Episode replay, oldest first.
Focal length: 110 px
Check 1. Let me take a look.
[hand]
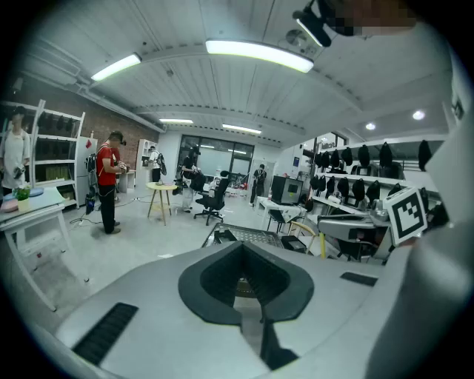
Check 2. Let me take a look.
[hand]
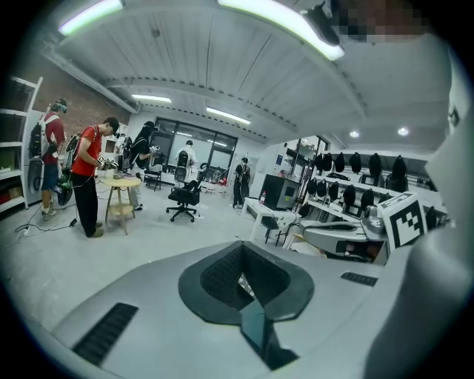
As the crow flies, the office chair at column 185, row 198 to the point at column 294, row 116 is 10 ft.
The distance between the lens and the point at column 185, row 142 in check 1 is 16 ft.
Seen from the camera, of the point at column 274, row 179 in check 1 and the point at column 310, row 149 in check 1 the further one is the point at column 310, row 149 in check 1.
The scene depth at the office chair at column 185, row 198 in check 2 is 6 ft.
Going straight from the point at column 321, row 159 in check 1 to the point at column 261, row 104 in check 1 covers 6 ft.
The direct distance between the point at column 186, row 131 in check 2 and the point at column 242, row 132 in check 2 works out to 7 ft.
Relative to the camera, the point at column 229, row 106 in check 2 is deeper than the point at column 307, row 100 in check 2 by 4 ft.
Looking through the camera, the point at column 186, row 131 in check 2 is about 13 ft away.
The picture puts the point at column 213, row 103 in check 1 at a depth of 8 ft.
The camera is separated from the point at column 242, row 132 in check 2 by 14 ft.
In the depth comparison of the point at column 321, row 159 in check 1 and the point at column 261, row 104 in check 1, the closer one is the point at column 321, row 159 in check 1.
